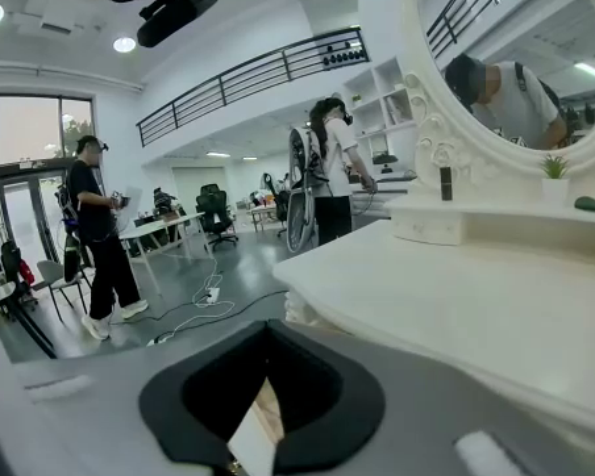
depth to the point at column 382, row 263 (m) = 0.4
measured depth of the point at column 117, row 338 (m) = 1.2
Euclidean the point at column 207, row 218–the point at column 117, row 338 (m) = 2.2
the point at column 367, row 88 observed depth (m) = 1.7
the point at column 183, row 295 camera depth (m) = 1.9
the point at column 225, row 120 depth (from camera) (m) = 3.6
the point at column 382, row 263–the point at column 225, row 120 distance (m) = 4.4
